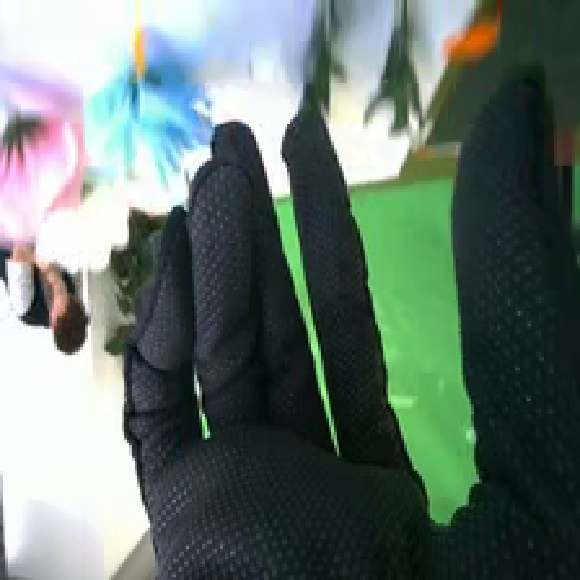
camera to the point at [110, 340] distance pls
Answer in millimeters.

2929 millimeters

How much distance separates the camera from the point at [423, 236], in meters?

1.063 meters

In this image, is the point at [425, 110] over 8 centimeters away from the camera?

yes

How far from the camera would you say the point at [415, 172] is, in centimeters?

28.8 centimeters

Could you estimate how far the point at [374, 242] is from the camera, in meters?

1.145 meters

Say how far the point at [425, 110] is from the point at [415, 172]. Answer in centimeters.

13.2 centimeters

